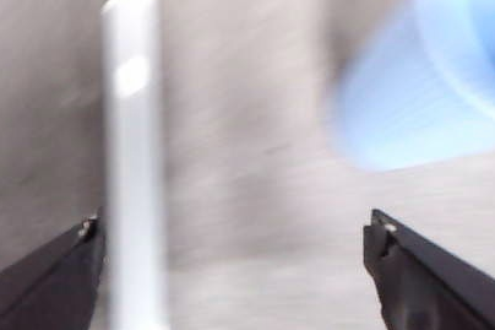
Am I closer to the cup at 485,58 or to the brush handle at 132,193?
the brush handle
